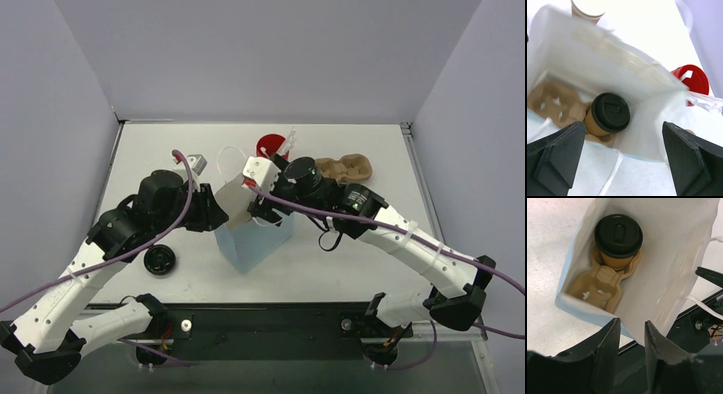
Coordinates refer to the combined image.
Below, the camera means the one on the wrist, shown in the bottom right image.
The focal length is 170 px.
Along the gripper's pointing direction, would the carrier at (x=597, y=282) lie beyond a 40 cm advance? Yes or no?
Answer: No.
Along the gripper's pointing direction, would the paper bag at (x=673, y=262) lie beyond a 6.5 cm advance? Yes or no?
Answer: Yes.
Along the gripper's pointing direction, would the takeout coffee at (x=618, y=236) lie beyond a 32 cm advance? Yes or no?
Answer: No.
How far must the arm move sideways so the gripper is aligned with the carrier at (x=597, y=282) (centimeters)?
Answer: left by 8.5
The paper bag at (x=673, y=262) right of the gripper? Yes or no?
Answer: Yes.
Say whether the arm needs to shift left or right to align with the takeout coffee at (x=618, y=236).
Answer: left
